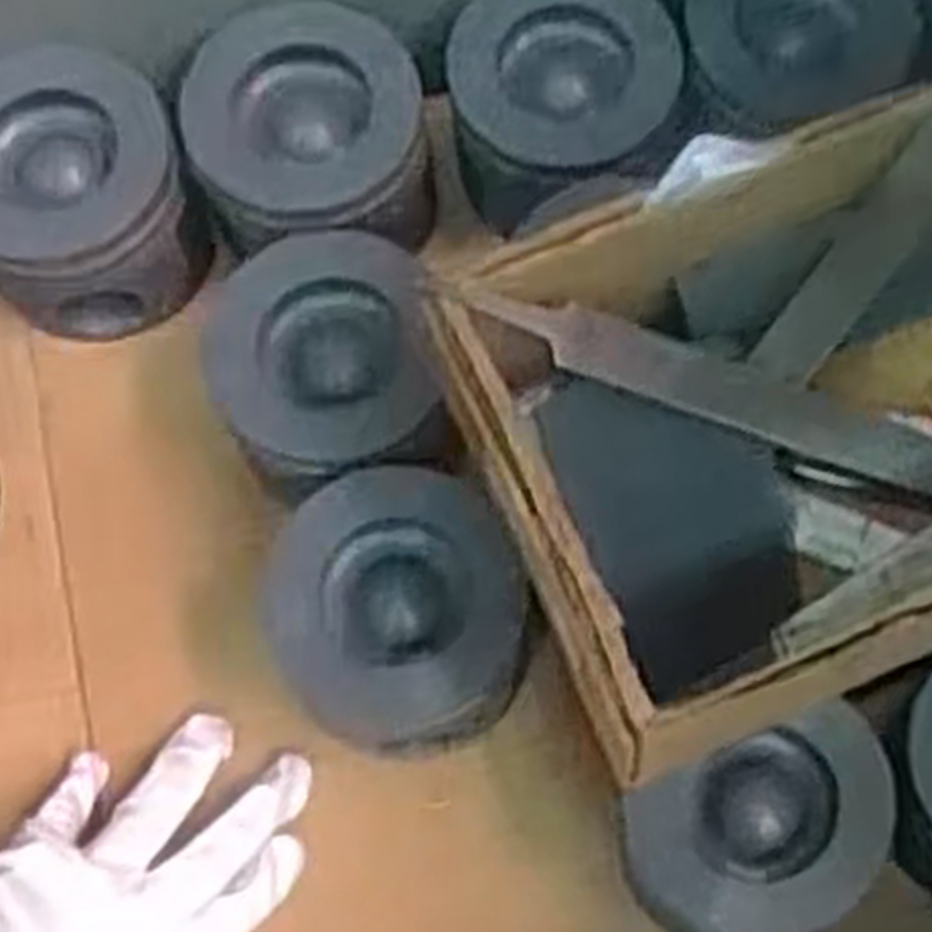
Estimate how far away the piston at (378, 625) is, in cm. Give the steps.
Opposite edges: (394, 464), (394, 751)
Real size ≈ 10.3 cm
Size in pixels = 751 - 464 = 287 px
Focal length ≈ 1600 px
Distance from the camera = focal length * real size / size in pixels = 1600 * 10.3 / 287 = 57.4 cm
